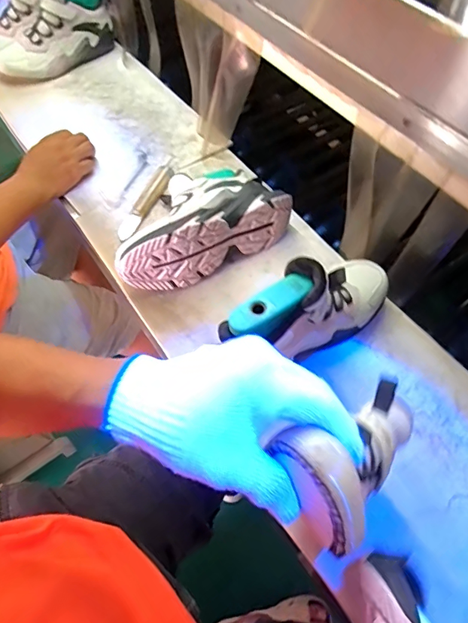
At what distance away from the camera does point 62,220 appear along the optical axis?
1087 millimetres

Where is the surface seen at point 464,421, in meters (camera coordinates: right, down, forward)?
(0.272, 0.130, 0.521)

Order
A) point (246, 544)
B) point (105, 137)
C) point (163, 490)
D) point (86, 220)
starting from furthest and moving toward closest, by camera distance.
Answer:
point (246, 544) → point (105, 137) → point (86, 220) → point (163, 490)

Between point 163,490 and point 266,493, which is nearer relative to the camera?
point 266,493

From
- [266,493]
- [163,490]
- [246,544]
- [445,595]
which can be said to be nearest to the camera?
[266,493]

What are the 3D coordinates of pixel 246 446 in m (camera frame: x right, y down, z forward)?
(0.007, 0.082, 0.270)

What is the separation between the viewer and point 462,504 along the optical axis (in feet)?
1.56

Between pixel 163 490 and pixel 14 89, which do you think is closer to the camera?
pixel 163 490

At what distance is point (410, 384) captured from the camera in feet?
1.79

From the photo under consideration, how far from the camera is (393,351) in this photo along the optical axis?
0.57m

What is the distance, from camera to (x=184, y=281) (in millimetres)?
614

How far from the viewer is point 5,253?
2.610 ft

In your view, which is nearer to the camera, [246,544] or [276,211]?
[276,211]

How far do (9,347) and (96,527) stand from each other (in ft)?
1.01

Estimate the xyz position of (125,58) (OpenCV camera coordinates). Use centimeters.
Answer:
(-22.5, -52.5, 91.4)

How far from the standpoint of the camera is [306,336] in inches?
18.92

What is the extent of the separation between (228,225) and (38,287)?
17.80 inches

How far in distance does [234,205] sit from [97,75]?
54.6cm

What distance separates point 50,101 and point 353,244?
67.9 centimetres

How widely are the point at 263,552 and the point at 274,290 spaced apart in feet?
2.78

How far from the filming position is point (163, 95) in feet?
2.87

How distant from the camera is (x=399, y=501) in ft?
1.56

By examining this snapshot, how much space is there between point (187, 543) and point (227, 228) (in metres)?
0.45
